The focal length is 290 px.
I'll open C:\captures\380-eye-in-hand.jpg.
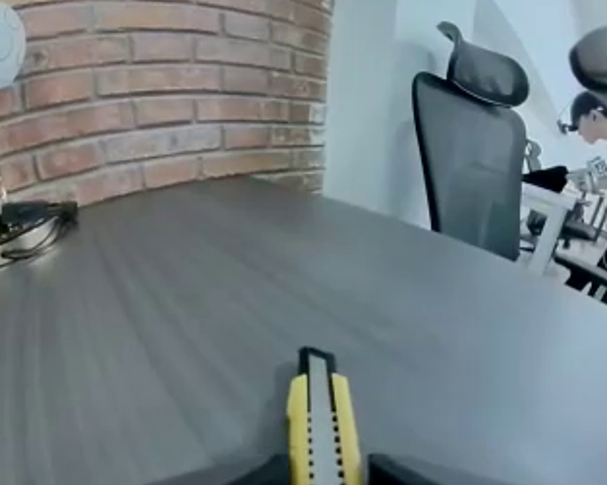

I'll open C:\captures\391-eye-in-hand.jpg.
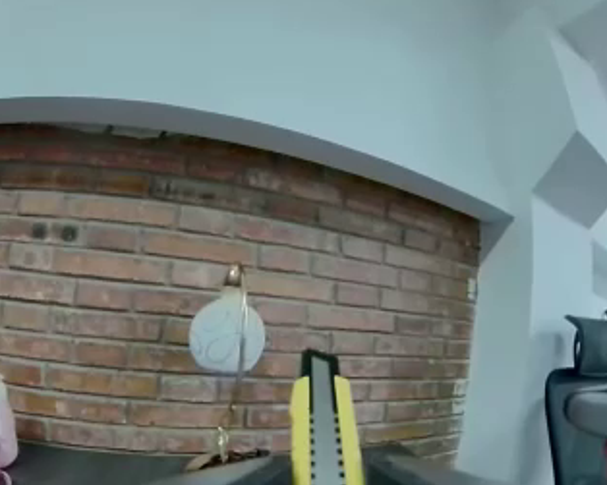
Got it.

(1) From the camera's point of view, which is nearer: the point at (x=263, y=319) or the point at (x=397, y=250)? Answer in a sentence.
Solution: Of the point at (x=397, y=250) and the point at (x=263, y=319), the one nearer the lens is the point at (x=263, y=319).
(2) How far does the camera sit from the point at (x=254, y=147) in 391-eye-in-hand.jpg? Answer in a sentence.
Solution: Relative to the camera, the point at (x=254, y=147) in 391-eye-in-hand.jpg sits at a depth of 67.2 centimeters.
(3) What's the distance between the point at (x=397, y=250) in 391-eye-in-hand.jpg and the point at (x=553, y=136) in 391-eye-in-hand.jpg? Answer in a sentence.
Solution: The point at (x=397, y=250) in 391-eye-in-hand.jpg and the point at (x=553, y=136) in 391-eye-in-hand.jpg are 54.3 centimeters apart.
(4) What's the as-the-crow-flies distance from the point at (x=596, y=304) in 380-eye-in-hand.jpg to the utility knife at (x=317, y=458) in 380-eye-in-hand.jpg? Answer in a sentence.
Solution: The point at (x=596, y=304) in 380-eye-in-hand.jpg and the utility knife at (x=317, y=458) in 380-eye-in-hand.jpg are 31.2 centimeters apart.
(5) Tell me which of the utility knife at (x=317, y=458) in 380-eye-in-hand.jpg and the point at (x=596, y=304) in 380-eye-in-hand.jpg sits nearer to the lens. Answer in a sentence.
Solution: For the utility knife at (x=317, y=458) in 380-eye-in-hand.jpg versus the point at (x=596, y=304) in 380-eye-in-hand.jpg, closer to the camera is the utility knife at (x=317, y=458) in 380-eye-in-hand.jpg.
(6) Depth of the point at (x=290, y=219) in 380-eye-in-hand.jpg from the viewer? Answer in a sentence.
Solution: The camera is separated from the point at (x=290, y=219) in 380-eye-in-hand.jpg by 37.8 centimeters.
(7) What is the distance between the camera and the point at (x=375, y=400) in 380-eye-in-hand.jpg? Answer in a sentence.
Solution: The distance from the camera to the point at (x=375, y=400) in 380-eye-in-hand.jpg comes out to 12.3 centimeters.
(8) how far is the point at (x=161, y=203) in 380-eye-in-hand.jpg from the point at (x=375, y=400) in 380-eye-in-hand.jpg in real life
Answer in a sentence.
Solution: Between the point at (x=375, y=400) in 380-eye-in-hand.jpg and the point at (x=161, y=203) in 380-eye-in-hand.jpg, the distance is 44.7 centimeters.
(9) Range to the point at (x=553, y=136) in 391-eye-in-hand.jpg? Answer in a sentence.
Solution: The point at (x=553, y=136) in 391-eye-in-hand.jpg lies at roughly 63.2 centimeters from the camera.
